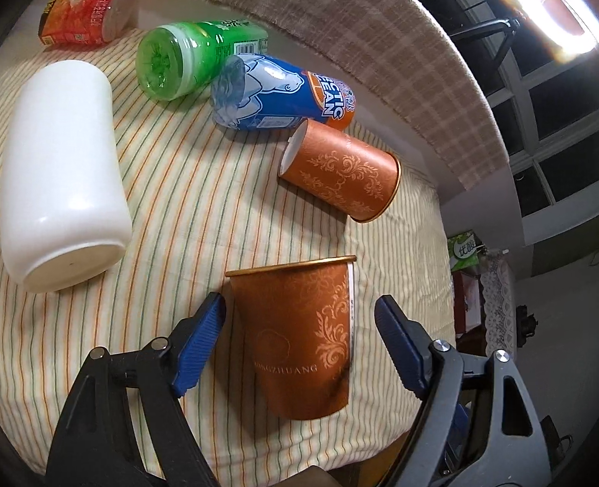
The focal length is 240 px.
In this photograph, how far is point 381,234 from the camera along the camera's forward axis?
260 mm

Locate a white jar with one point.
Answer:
(59, 172)

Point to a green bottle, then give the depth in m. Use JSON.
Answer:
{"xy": [186, 58], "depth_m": 0.106}

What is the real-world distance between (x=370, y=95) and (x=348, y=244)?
20.1 cm

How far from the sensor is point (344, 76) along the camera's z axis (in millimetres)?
228

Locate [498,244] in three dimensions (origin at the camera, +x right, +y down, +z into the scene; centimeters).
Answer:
(85.5, 1.3, 74.1)

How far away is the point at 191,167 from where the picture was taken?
0.149 m

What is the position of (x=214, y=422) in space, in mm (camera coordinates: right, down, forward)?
(-52, 112, 107)

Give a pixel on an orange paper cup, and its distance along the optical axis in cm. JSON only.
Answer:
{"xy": [300, 337], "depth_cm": 9.8}

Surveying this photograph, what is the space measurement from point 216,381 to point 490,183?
1.958 feet

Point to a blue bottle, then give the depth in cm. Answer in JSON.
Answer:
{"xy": [278, 96], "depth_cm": 14.4}

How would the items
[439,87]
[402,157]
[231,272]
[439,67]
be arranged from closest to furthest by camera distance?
[231,272], [439,67], [439,87], [402,157]

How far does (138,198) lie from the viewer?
12.2cm

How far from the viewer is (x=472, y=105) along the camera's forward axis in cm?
22.6

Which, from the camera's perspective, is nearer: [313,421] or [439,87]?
[313,421]

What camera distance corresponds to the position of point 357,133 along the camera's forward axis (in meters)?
0.295

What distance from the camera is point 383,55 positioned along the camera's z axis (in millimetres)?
192

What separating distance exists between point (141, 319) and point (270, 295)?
0.079 meters

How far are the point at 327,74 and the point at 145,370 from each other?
30.8 cm

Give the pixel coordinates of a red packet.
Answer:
[79, 18]

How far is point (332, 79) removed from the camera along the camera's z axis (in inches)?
7.39

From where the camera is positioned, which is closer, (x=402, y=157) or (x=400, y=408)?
(x=400, y=408)
